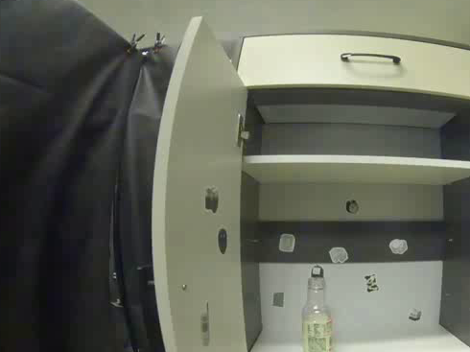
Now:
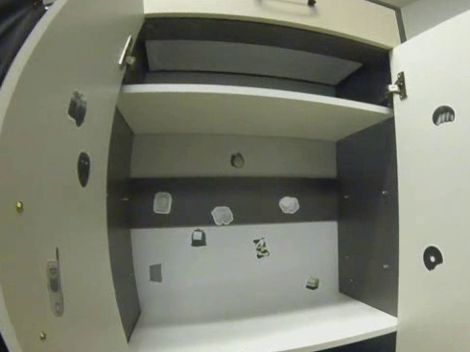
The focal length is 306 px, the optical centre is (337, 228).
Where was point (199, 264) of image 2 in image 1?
[317, 294]
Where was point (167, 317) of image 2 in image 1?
[284, 337]
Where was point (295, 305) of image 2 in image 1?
[398, 333]
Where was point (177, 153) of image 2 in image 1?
[298, 200]
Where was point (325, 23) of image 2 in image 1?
[412, 82]
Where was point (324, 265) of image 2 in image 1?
[428, 299]
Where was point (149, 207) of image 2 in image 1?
[275, 246]
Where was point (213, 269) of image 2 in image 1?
[328, 299]
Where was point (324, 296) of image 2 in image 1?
[425, 327]
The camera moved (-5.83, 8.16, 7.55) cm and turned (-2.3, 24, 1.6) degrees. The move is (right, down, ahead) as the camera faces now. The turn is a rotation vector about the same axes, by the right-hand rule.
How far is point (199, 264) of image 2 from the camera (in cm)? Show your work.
Match in image 1: (317, 294)
Lens distortion: too large to triangulate
Depth by eye ≈ 61.3 cm
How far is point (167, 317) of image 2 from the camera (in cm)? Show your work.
Match in image 1: (284, 337)
Lens distortion: too large to triangulate
Depth by eye ≈ 54.2 cm
